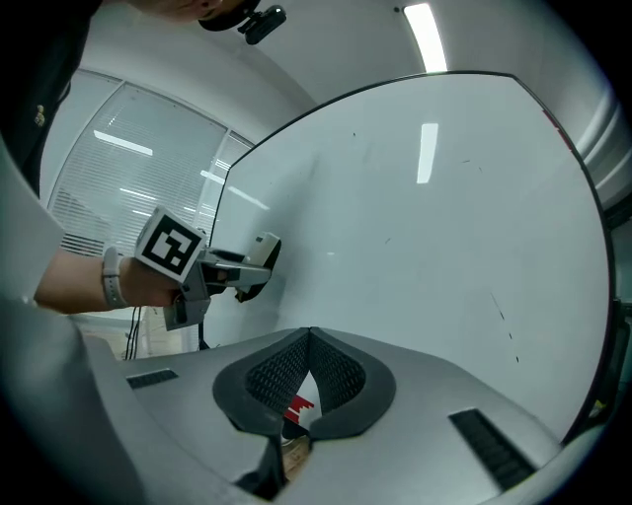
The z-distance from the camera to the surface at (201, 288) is 17.1 cm.
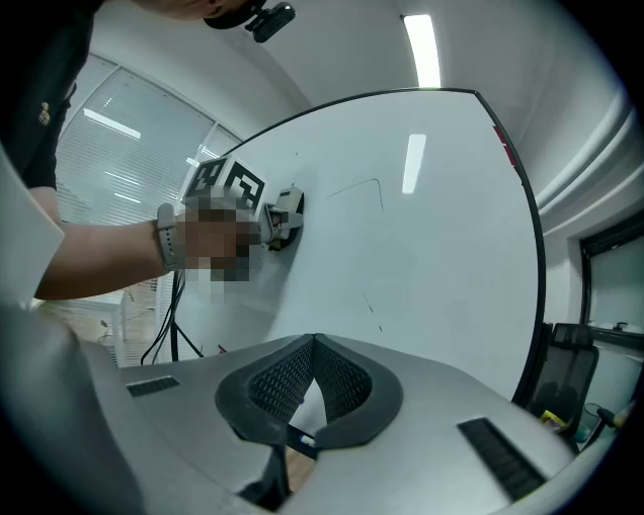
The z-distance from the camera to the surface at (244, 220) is 18.3 cm.
